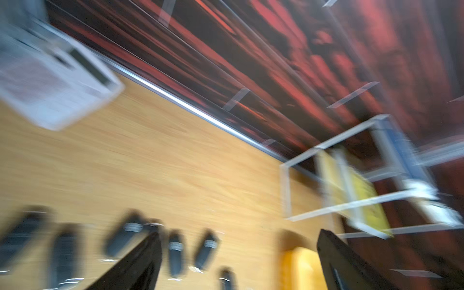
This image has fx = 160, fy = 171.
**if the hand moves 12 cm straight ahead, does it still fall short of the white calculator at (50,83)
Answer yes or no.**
yes

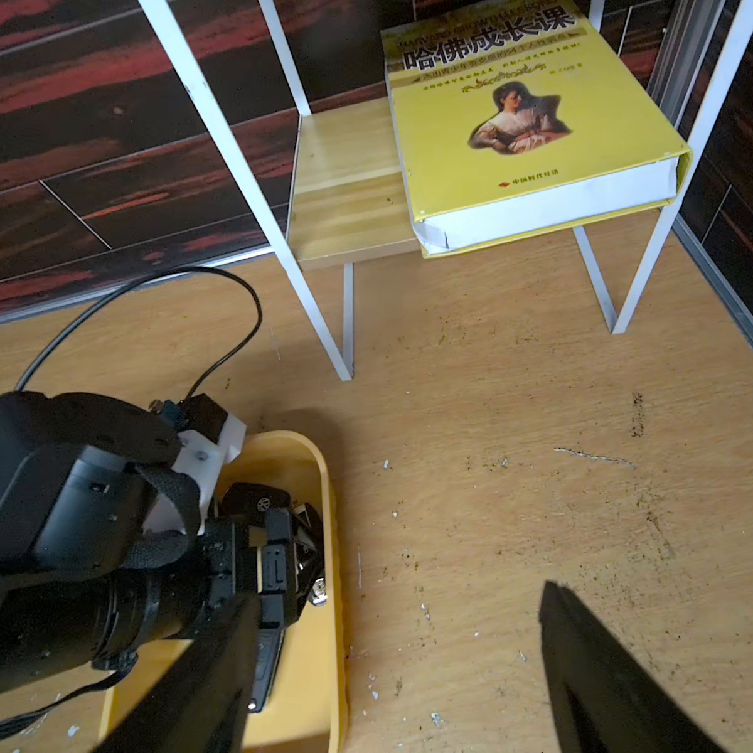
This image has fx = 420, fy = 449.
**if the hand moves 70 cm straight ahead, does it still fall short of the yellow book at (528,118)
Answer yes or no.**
no

